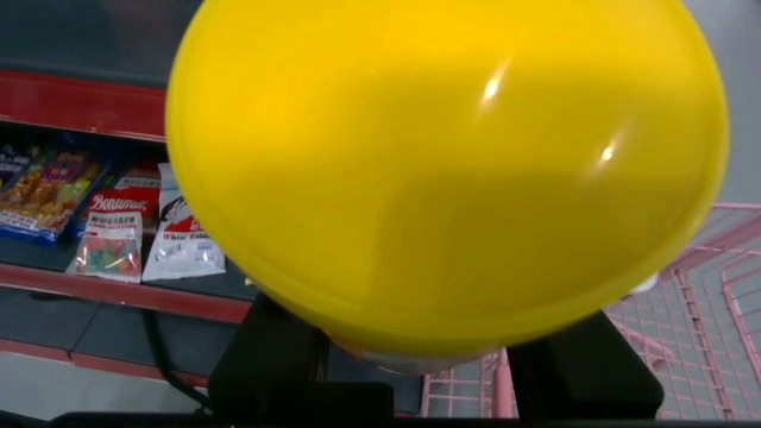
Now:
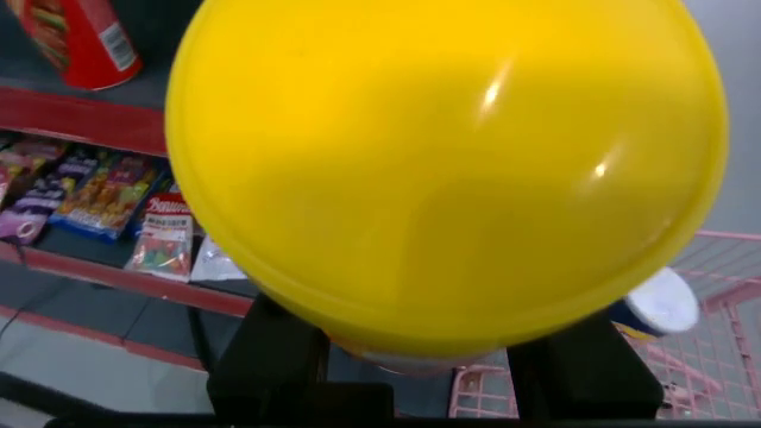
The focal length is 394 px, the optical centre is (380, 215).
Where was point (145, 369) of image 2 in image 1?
[97, 383]
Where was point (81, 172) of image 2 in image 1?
[10, 171]
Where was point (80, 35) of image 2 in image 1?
out of view
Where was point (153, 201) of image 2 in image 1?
[97, 199]
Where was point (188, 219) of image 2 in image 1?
[137, 215]
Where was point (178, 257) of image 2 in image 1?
[128, 257]
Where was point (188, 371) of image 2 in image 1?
[145, 381]
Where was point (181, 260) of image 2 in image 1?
[131, 260]
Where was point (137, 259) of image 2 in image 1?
[80, 262]
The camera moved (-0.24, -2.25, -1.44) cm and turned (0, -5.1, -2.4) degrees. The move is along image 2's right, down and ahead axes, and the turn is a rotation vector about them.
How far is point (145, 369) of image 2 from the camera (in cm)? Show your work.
In image 1: (97, 383)
Lens distortion: small
With the camera's turn undone = (97, 383) rotated by (0, 5.1, 2.4) degrees = (141, 363)
Disparity in y = 363 - 369 = -6 px, too small to triangulate
Depth by eye ~ 107.8 cm
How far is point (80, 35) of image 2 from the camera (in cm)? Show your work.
In image 1: out of view, so can't triangulate
Depth by eye ~ 31.0 cm
